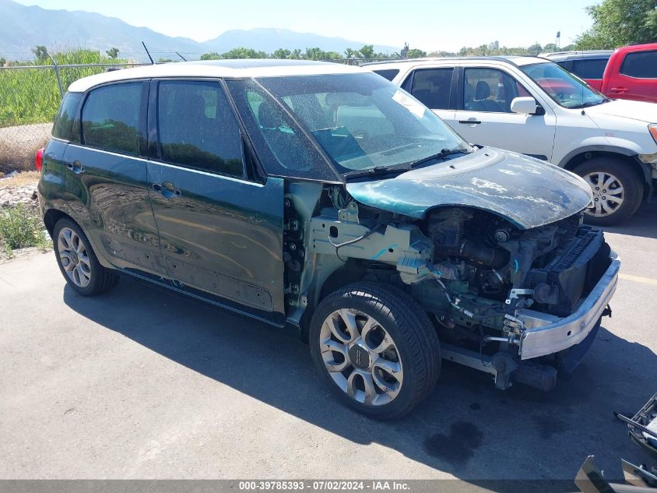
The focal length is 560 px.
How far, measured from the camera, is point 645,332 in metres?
4.22

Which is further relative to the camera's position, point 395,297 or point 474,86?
point 474,86

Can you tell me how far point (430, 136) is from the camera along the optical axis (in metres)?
4.16

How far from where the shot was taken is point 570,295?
10.3 ft

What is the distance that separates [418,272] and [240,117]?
1.56 meters

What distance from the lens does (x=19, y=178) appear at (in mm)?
9450

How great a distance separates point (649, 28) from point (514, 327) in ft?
72.6

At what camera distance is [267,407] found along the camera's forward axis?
3.50m

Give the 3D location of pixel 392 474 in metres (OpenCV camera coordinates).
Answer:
(0.33, 1.18, 2.88)

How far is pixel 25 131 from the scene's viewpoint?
12277mm

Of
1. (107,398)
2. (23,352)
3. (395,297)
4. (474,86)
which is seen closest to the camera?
(395,297)

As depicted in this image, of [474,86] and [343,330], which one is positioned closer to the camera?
[343,330]

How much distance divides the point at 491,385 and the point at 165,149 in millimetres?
2785

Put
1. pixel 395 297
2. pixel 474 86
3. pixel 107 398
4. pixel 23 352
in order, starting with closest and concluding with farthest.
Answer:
pixel 395 297 → pixel 107 398 → pixel 23 352 → pixel 474 86

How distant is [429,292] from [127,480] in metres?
1.93

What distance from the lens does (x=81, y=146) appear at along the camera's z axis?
469 cm

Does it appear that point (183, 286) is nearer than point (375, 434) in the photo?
No

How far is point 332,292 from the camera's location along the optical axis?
11.5ft

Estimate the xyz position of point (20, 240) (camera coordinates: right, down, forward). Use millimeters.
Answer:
(-3812, -77, 6892)

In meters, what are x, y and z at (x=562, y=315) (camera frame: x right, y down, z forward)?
(1.25, 0.37, 2.98)

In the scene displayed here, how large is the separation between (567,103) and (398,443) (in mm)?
5542

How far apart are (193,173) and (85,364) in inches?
65.4

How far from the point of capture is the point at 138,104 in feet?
13.8
